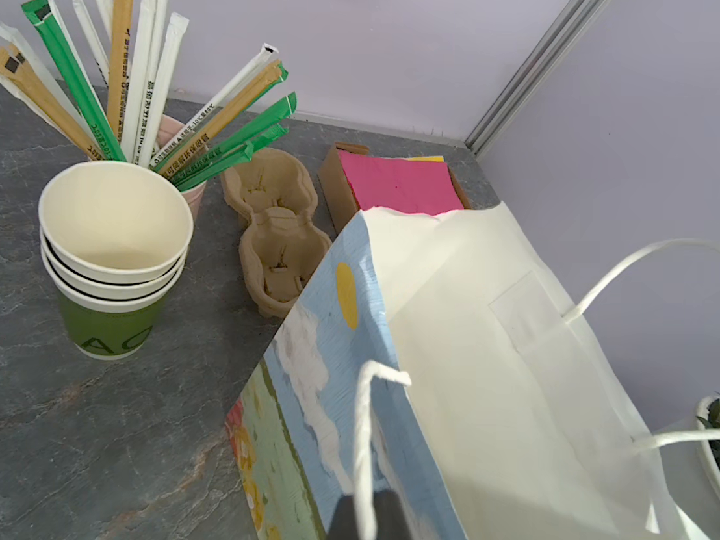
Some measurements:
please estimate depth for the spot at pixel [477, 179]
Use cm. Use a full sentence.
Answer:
Measured from the camera, the spot at pixel [477, 179] is 83.4 centimeters away.
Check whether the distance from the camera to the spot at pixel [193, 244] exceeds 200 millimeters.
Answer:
Yes.
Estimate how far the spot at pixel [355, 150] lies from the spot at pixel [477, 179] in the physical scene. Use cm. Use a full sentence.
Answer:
The vector from the spot at pixel [477, 179] to the spot at pixel [355, 150] has a length of 31.7 centimeters.
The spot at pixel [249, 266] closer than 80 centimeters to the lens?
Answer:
Yes.
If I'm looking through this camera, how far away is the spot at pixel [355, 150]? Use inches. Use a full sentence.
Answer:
From the viewpoint of this photo, the spot at pixel [355, 150] is 24.2 inches away.
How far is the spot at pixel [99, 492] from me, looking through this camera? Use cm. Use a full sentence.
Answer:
In this image, the depth of the spot at pixel [99, 492] is roughly 32.0 centimeters.
